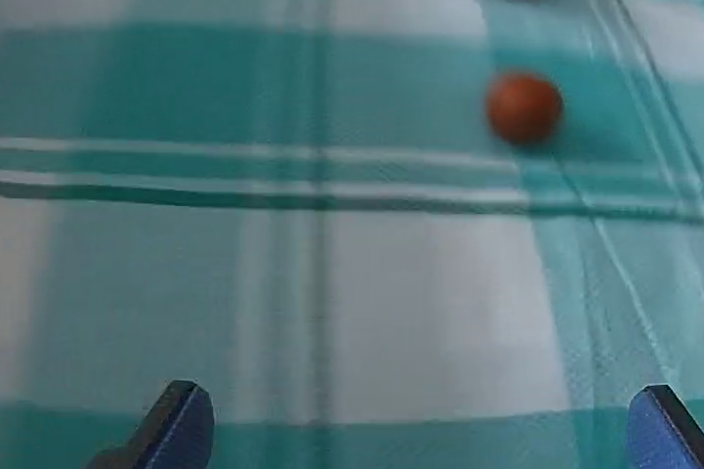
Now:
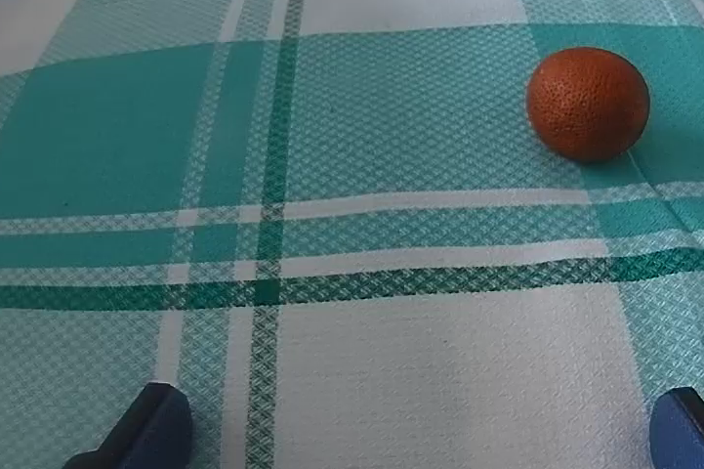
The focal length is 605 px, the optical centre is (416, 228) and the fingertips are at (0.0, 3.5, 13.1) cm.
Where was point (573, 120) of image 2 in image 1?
[511, 121]
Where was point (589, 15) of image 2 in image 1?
[530, 38]
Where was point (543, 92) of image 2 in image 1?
[493, 98]
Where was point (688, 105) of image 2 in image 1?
[590, 113]
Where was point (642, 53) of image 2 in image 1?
[565, 73]
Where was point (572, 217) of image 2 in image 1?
[505, 177]
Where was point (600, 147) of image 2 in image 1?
[527, 137]
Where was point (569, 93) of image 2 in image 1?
[510, 102]
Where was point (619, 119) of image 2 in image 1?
[542, 122]
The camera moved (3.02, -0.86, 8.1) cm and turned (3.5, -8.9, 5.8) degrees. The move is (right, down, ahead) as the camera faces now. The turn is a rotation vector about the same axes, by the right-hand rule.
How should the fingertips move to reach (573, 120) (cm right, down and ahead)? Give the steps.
Match in image 1: (511, 121)
Lens distortion: small
Without the rotation = (511, 121) rotated by (-3.5, 8.9, -5.8) degrees = (599, 142)
Shift in x = 599 − 573 = 26 px
Pixels from centre = 599 − 416 = 183 px
Depth = (focal length × move right − pixels from centre × move ahead) / shift = (605 × 3.02 − 183 × 8.1) / 26 = (1827.1 − 1482.3) / 26 = 344.8 / 26 = 13.3 cm
Right of the camera = (x − centre x) × depth / focal length = (573 − 416) × 13.3 / 605 = 3.5 cm
Down from the camera = (y − centre y) × depth / focal length = (120 − 228) × 13.3 / 605 = -2.4 cm
From the fingertips = (right, down, depth) − fingertips = (3.5, -2.4, 13.3) − (0.0, 3.5, 13.1) = (3.5, -5.9, 0.2) cm
Between the fingers? no
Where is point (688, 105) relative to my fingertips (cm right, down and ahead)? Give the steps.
Match in image 1: (590, 113)
Lens distortion: too large to triangulate
Depth by eye ≈ 16.5 cm
Right of the camera ≈ 8.1 cm
Down from the camera ≈ -3.7 cm
From the fingertips = (right, down, depth) − fingertips = (8.1, -3.7, 16.5) − (0.0, 3.5, 13.1) = (8.1, -7.2, 3.4) cm
Between the fingers? no
